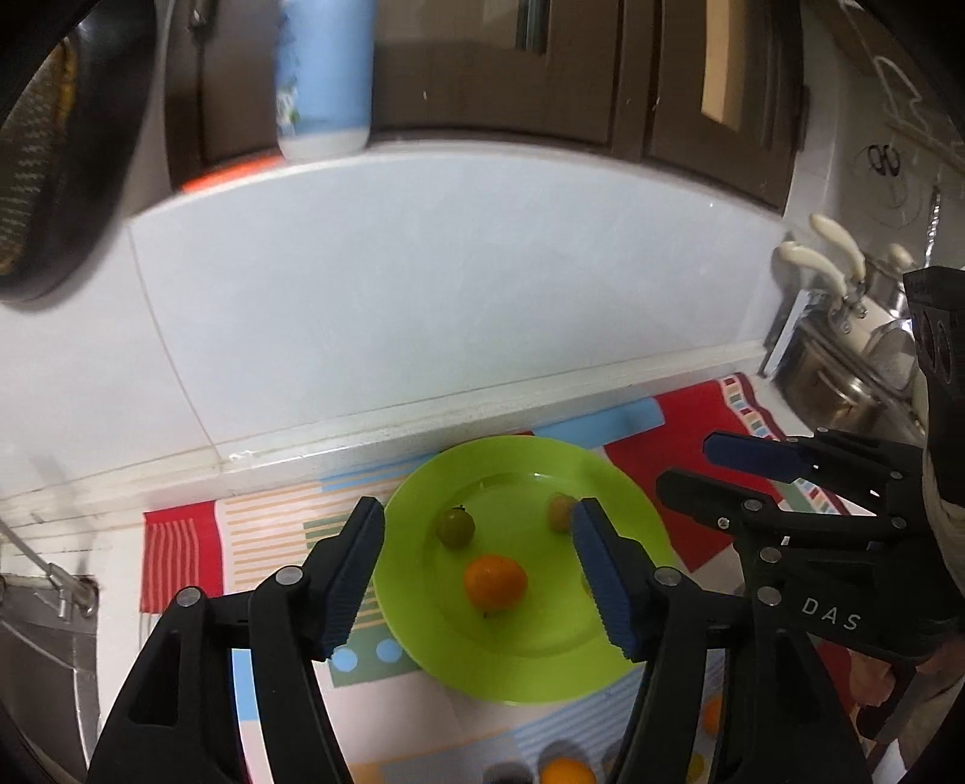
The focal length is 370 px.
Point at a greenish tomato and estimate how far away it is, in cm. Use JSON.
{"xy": [455, 527], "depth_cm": 24.9}
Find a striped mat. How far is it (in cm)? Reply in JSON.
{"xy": [181, 555], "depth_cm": 21.3}
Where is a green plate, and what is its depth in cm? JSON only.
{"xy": [543, 663], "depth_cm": 18.9}
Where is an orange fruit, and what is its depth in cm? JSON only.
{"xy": [494, 581], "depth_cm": 20.7}
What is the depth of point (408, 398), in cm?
28.7
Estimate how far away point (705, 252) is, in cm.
29.3
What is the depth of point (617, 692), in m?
0.179
